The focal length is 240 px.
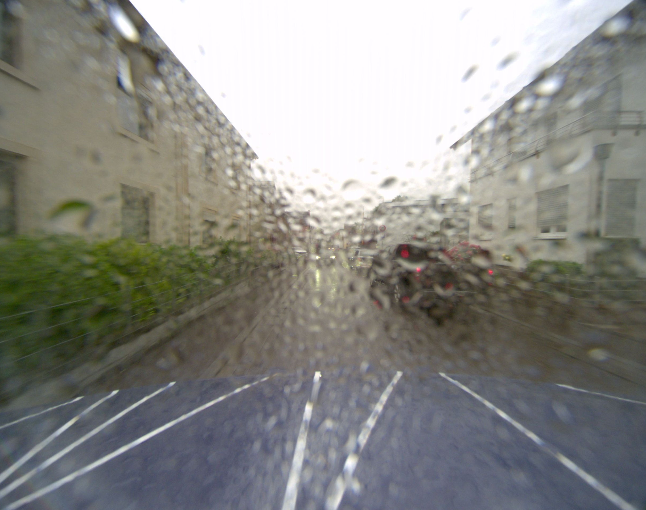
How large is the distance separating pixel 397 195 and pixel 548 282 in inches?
2571

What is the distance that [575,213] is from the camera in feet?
21.5

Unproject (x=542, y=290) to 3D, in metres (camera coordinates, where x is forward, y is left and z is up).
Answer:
(6.38, -5.61, -0.91)

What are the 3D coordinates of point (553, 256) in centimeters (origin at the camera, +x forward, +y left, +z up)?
(721, -670, -6)

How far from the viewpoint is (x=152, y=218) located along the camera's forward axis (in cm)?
636

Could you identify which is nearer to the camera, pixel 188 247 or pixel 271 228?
pixel 188 247

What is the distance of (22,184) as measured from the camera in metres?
3.62

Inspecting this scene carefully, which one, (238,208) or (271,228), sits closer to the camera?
(238,208)

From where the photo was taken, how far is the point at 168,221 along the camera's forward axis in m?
7.01

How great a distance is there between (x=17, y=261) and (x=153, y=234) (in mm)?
4176

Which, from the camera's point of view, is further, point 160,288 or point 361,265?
point 361,265

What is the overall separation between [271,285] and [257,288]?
1.14 meters

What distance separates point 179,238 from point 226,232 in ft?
11.5

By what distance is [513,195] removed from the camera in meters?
8.80

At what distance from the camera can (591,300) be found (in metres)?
6.33

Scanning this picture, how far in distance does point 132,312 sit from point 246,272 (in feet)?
16.4

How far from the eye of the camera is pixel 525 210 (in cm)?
825

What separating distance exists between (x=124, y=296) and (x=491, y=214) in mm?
12014

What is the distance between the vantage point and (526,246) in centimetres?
822

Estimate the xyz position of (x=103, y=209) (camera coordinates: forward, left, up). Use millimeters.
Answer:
(4985, 4633, 967)

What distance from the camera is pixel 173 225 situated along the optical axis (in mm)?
7216

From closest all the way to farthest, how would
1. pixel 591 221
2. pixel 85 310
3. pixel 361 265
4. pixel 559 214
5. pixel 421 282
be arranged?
pixel 85 310, pixel 421 282, pixel 591 221, pixel 559 214, pixel 361 265

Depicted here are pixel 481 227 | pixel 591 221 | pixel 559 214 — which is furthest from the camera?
pixel 481 227
